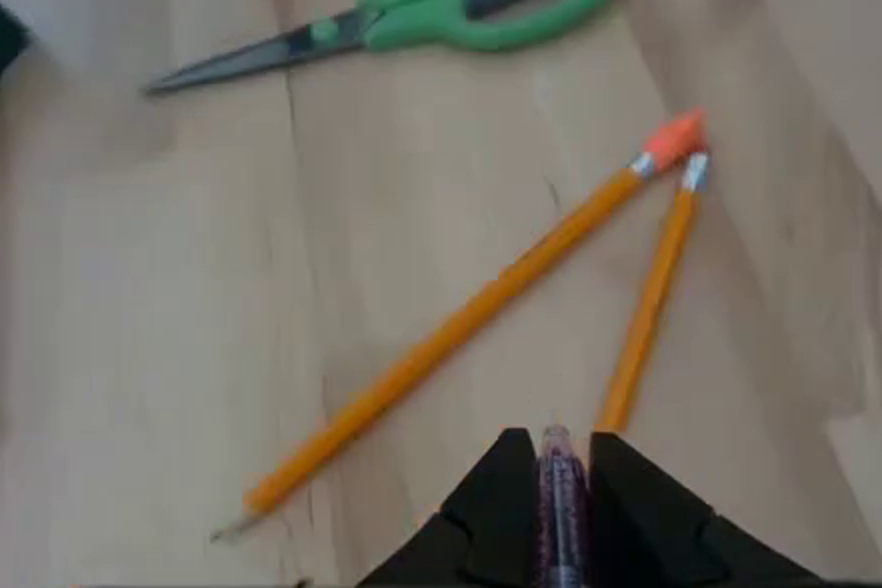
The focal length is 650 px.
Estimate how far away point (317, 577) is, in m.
0.182
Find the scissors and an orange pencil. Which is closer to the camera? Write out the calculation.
Scissors: pixel (411, 25), depth ≈ 24.7 cm
Orange pencil: pixel (679, 139), depth ≈ 21.4 cm
Depths: 21.4 < 24.7
Closer: orange pencil
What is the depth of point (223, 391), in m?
0.208
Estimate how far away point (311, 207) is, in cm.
23.0
